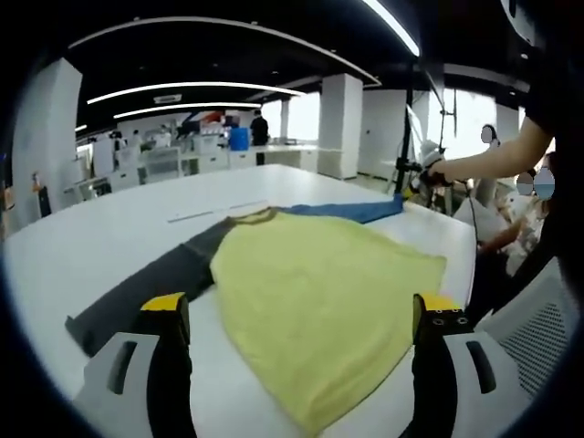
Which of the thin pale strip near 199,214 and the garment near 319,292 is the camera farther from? thin pale strip
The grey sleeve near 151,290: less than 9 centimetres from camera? No
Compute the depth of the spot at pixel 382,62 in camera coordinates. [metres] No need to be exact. 2.97
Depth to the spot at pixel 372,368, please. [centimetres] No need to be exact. 14
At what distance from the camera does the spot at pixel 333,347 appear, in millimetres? 172
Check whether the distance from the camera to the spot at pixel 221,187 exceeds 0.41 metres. Yes
